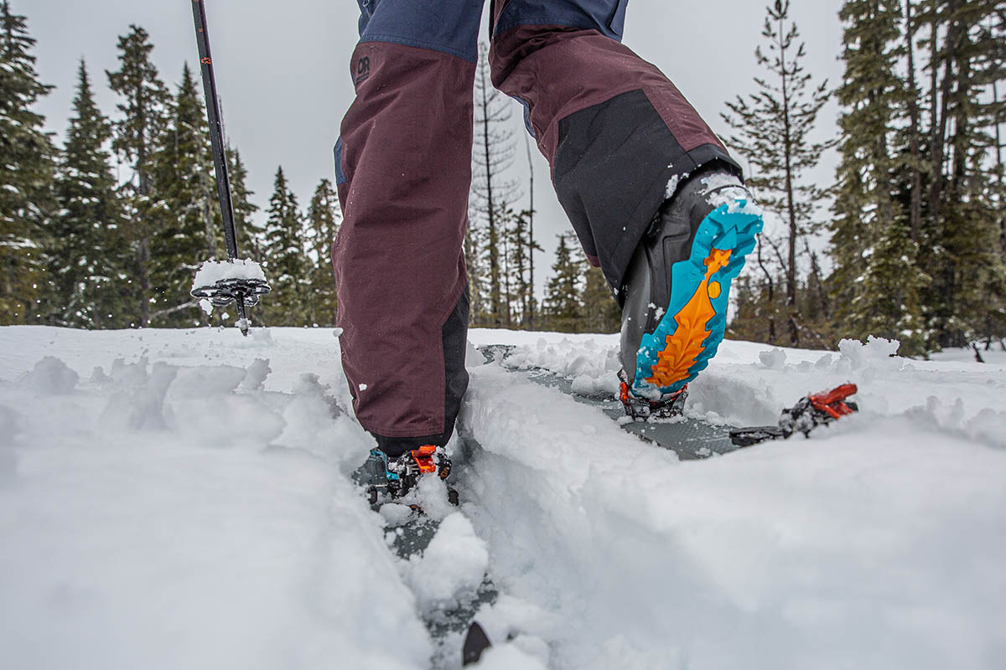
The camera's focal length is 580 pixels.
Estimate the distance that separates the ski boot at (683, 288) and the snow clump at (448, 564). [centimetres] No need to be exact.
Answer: About 40 cm
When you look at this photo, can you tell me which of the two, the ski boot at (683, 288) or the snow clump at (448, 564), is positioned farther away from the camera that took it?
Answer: The ski boot
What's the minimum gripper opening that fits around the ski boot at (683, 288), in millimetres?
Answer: About 124 mm
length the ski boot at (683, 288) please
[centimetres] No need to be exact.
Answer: About 31 cm
